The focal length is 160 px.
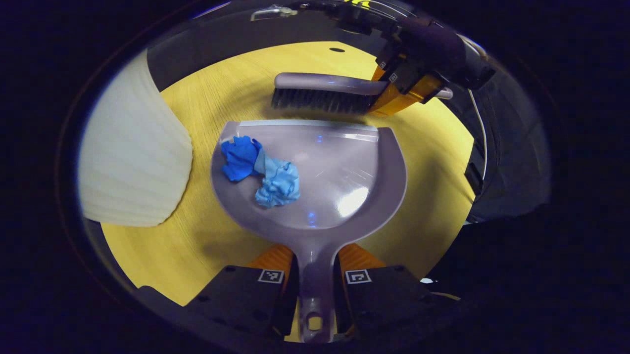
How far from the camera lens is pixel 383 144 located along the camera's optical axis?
0.575ft

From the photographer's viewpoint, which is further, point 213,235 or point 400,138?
point 400,138

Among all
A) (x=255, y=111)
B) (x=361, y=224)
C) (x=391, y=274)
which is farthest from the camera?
(x=255, y=111)

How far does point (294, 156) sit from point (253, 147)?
0.047 m

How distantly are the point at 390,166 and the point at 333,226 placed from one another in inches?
3.75

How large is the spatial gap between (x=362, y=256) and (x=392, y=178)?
9.6 centimetres

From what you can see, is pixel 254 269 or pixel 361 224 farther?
pixel 361 224

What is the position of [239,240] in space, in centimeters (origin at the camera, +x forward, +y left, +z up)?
(16.1, 9.1, -8.6)

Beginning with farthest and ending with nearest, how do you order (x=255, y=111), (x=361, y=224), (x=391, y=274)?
1. (x=255, y=111)
2. (x=361, y=224)
3. (x=391, y=274)

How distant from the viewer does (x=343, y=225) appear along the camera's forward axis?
148 millimetres

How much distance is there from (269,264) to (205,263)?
0.462 ft

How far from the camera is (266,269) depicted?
0.084m

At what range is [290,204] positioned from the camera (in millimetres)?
157

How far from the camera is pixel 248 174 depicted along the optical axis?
0.155 m

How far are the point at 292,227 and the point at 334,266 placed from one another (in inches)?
2.54

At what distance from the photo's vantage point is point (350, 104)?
175mm

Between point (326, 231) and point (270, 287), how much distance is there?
0.291 ft

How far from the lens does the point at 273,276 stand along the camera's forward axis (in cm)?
7.0

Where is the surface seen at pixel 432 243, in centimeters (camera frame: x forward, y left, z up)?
(17.5, -18.4, -11.5)

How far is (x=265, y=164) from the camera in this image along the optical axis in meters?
0.150

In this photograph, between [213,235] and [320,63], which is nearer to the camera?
[213,235]

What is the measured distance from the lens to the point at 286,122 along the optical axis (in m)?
0.173

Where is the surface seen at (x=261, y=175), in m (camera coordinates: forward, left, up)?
(0.160, 0.057, 0.002)
